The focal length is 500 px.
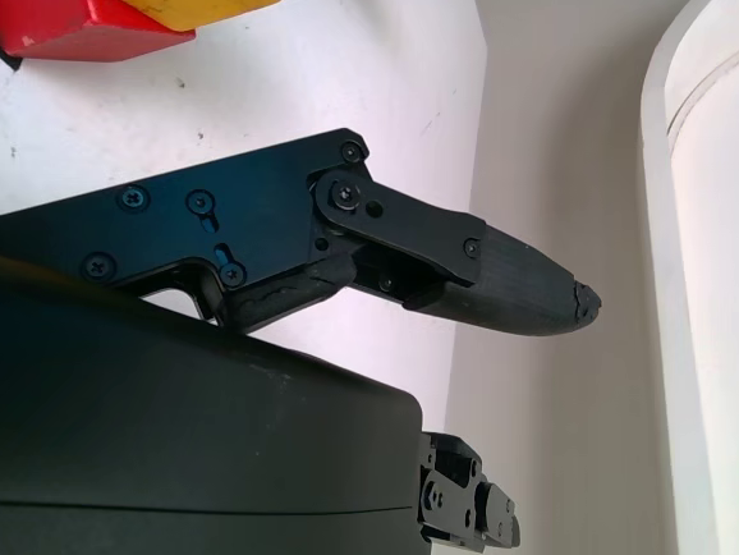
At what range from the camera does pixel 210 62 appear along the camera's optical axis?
27.0 centimetres

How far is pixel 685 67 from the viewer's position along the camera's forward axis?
100.2 cm

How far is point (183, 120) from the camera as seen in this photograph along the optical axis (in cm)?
25.4

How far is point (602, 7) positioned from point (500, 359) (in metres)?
1.070

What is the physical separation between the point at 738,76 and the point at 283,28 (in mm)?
1209

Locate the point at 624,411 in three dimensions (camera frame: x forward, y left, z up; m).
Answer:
(0.800, -0.412, -0.216)

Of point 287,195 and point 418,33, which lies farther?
point 418,33

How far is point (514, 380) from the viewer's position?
0.886 metres

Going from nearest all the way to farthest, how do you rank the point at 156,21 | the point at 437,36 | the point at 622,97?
the point at 156,21, the point at 437,36, the point at 622,97

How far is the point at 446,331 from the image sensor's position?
27.59 inches

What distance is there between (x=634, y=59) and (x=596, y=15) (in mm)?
214

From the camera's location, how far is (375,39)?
0.475 m

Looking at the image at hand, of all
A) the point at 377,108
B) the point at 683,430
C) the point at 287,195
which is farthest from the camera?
the point at 683,430

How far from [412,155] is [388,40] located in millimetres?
127

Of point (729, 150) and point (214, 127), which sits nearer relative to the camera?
point (214, 127)

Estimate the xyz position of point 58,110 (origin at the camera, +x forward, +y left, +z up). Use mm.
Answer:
(193, 120, 64)

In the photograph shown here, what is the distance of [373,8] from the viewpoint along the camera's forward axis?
471mm

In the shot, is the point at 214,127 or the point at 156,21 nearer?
the point at 156,21

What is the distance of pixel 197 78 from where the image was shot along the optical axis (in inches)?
10.31

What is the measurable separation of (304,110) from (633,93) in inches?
42.97

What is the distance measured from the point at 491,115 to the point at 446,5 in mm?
604

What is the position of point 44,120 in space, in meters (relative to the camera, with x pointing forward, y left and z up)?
(0.189, 0.122, 0.059)

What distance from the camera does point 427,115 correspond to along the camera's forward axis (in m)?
0.631
